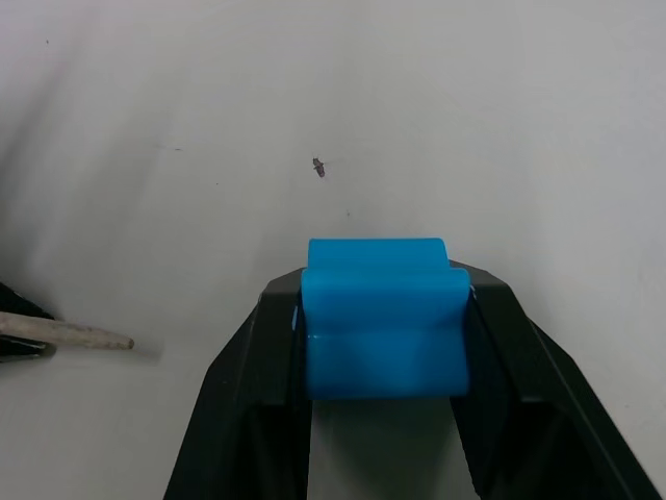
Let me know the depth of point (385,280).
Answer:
Roughly 7.1 cm.
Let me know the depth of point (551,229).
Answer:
Roughly 10.9 cm.
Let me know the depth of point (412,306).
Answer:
Roughly 7.1 cm.
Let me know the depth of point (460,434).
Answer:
Roughly 7.6 cm.
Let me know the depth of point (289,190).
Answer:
Roughly 12.1 cm.
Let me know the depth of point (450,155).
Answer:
Roughly 12.3 cm.
